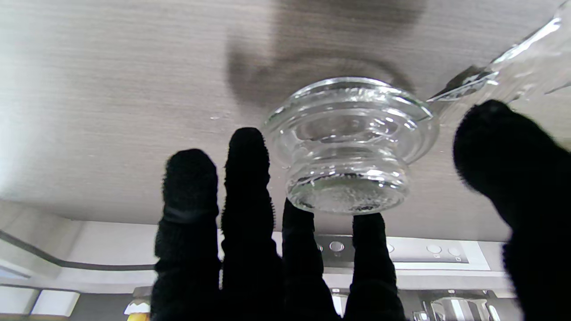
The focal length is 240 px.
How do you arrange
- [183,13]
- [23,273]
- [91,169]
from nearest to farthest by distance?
1. [183,13]
2. [91,169]
3. [23,273]

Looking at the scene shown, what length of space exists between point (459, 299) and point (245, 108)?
0.535 m

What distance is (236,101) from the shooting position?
5.12 inches

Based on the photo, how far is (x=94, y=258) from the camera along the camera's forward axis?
44.2 centimetres

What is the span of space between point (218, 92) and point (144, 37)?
0.125 feet

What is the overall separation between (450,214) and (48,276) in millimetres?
644

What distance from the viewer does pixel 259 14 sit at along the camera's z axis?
8.6cm

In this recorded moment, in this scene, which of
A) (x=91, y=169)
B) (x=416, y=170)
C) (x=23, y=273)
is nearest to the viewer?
(x=416, y=170)

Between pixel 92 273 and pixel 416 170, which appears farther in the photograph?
pixel 92 273

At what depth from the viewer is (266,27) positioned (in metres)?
0.091

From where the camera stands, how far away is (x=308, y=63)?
0.105 metres

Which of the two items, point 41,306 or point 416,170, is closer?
point 416,170

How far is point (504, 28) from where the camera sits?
0.285 feet

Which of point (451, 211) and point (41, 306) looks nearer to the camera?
point (451, 211)

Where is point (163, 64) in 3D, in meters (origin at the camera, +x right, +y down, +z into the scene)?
(-0.058, -0.042, 0.109)

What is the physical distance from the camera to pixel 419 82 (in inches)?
4.42

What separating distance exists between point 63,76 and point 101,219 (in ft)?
1.400

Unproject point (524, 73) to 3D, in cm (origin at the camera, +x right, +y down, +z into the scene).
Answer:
(10.2, -3.7, 10.5)

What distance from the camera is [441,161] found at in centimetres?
18.3

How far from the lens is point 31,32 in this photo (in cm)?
9.6

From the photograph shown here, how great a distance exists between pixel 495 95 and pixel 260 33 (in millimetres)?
115

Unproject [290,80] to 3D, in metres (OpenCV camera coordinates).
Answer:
(0.000, -0.037, 0.114)

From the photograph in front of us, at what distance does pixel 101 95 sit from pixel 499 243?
705 millimetres
